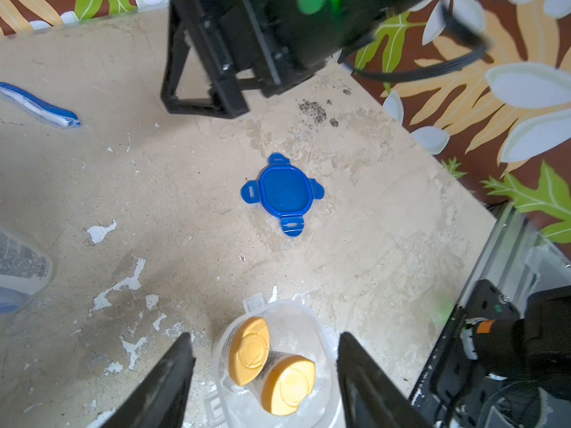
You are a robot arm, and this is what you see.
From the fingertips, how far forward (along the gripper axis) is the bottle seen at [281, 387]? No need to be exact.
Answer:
Measured along the approach axis, the fingertips are short of the bottle seen at [281, 387] by 3 centimetres.
